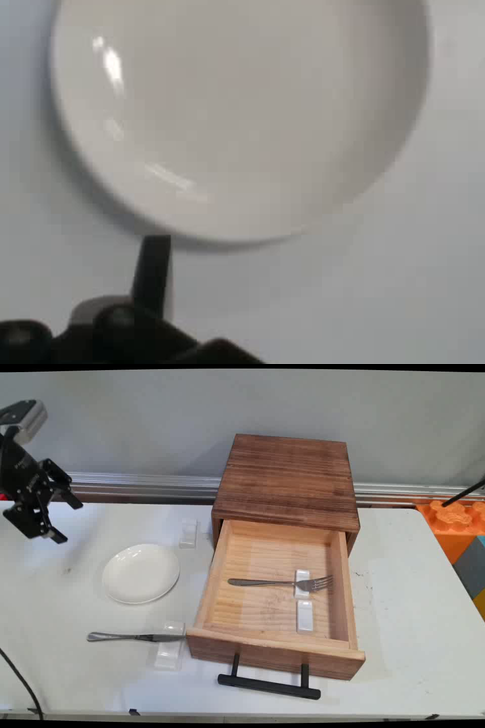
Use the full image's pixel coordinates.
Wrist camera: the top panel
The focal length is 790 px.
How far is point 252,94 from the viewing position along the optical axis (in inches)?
15.18

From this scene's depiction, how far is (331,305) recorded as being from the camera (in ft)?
1.268

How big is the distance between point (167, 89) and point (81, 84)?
42 millimetres

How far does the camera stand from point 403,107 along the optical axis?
14.81 inches

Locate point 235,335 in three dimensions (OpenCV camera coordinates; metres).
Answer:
(-0.004, 0.074, 0.385)

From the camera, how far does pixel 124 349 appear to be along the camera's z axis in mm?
121

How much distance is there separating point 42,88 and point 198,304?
0.434 feet

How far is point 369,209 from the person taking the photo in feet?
1.278

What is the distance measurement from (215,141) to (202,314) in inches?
3.30

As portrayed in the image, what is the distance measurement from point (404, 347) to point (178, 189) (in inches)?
5.15

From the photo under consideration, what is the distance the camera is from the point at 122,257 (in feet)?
1.261

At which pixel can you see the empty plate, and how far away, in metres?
(239, 53), 0.387 metres

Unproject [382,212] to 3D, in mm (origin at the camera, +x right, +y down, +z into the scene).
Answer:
(68, 14, 390)

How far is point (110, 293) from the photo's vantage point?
15.10 inches

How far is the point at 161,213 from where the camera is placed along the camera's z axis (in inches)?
14.43
